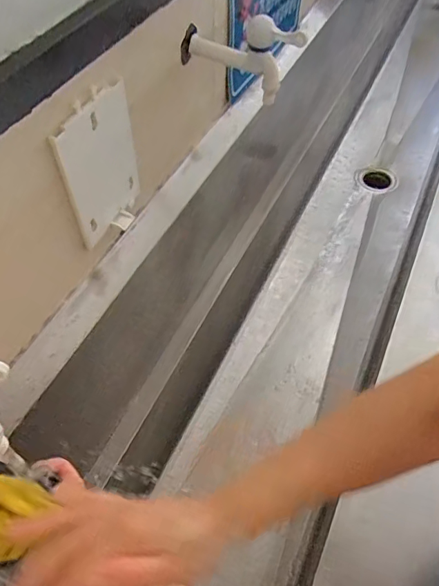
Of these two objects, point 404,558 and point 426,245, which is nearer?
point 404,558

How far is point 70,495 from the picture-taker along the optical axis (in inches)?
14.96

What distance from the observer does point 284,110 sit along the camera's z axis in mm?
1144

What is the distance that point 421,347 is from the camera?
2.573 ft

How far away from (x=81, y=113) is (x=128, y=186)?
0.393 ft

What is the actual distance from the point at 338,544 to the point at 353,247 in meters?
0.78

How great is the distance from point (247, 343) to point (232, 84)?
1.704ft

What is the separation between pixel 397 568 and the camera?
1.929 feet

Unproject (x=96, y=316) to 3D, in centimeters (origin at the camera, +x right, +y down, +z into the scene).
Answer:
(-14.1, 2.8, 53.7)

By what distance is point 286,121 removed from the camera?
1.20m

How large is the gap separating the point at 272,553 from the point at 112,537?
0.421 ft

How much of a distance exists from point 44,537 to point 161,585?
9.9 cm

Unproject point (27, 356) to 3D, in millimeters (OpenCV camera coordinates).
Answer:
(-203, 67, 493)

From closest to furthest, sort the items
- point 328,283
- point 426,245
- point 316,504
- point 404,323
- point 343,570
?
point 316,504 < point 343,570 < point 404,323 < point 426,245 < point 328,283

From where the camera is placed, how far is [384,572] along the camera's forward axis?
58.6 cm

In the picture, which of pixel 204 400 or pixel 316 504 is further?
pixel 204 400

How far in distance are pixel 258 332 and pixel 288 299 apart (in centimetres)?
11.1

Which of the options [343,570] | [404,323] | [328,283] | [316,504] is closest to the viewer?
[316,504]

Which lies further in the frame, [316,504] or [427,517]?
[427,517]

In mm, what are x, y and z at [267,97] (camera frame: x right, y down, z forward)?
(61, -249, 609)

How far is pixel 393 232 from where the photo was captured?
1.22 metres

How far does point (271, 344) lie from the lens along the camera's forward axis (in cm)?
102.3

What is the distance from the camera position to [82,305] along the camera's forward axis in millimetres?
534
